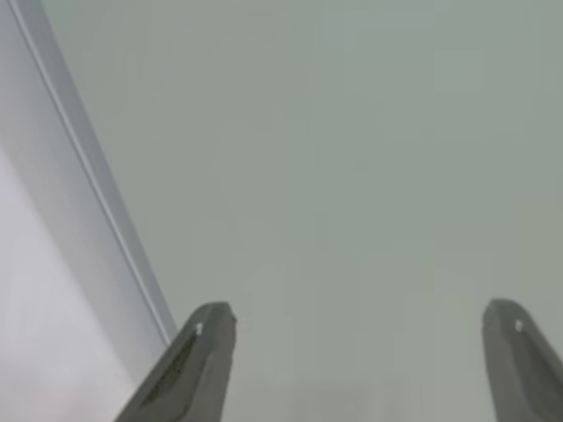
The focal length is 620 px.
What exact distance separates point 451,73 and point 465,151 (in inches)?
1.51

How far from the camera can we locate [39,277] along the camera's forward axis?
32.5cm

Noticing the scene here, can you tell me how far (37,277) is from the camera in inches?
12.79

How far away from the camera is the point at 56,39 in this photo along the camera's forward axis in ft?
0.866

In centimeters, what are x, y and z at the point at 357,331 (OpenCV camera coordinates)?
(4.4, 7.0, 34.8)

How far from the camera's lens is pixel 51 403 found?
0.390 m

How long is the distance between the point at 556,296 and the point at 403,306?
0.084m

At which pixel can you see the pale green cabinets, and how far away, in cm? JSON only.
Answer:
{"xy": [556, 85], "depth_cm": 25.2}

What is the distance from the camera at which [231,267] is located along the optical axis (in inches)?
12.87

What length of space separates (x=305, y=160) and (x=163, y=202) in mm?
73

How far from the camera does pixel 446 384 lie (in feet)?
1.214

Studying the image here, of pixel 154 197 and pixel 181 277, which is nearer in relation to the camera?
pixel 154 197

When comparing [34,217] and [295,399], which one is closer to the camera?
[34,217]

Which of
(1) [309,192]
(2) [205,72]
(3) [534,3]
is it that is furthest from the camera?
(1) [309,192]

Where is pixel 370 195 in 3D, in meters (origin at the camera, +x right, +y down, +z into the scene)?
(0.043, -0.007, 0.292)

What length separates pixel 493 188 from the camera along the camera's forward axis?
0.283 metres

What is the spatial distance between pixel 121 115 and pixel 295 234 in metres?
0.097

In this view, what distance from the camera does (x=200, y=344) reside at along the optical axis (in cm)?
9.6
